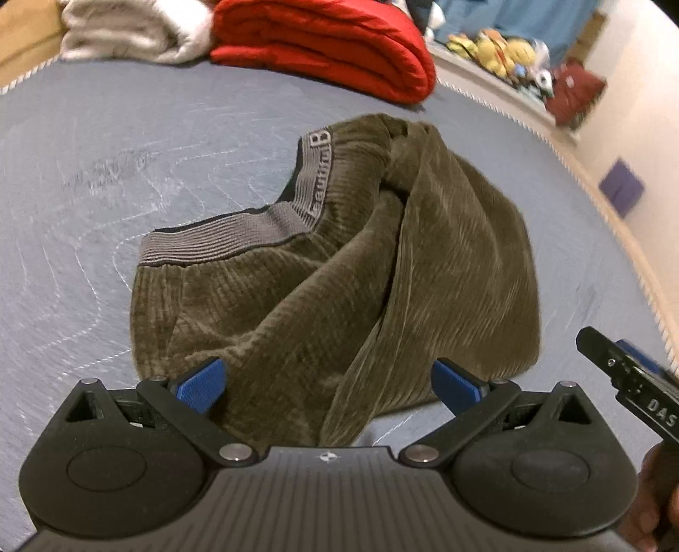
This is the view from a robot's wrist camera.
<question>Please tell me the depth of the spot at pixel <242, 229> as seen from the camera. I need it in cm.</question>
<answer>30.0 cm</answer>
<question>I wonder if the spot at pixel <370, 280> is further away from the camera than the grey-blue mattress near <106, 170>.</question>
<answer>no</answer>
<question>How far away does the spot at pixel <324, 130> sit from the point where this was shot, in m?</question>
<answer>0.384 m</answer>
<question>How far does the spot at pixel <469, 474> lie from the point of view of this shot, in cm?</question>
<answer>5.1 cm</answer>
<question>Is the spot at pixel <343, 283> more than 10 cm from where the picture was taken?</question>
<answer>yes</answer>
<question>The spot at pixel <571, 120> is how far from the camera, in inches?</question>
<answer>38.8 in</answer>
